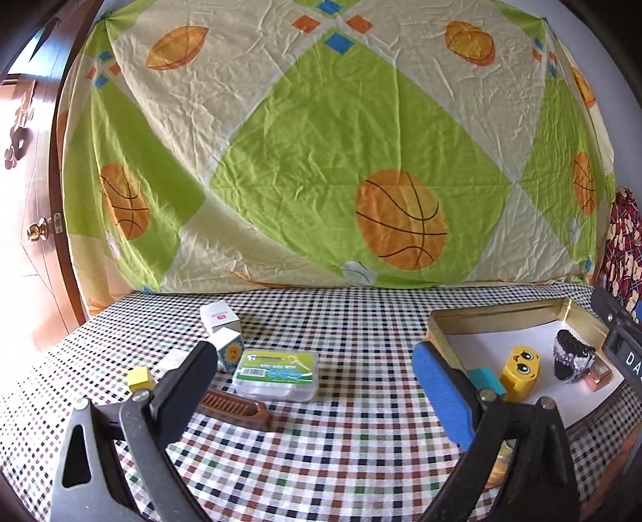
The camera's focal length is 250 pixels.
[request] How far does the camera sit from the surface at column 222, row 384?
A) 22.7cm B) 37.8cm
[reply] A)
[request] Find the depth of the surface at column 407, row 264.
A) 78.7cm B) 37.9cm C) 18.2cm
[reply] B)
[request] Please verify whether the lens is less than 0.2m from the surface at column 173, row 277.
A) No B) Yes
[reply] A)
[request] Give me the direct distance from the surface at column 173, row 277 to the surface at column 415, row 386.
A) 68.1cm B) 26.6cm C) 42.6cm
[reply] C)
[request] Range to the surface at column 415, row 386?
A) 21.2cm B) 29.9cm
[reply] A)
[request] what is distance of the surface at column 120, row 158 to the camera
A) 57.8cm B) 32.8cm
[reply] B)
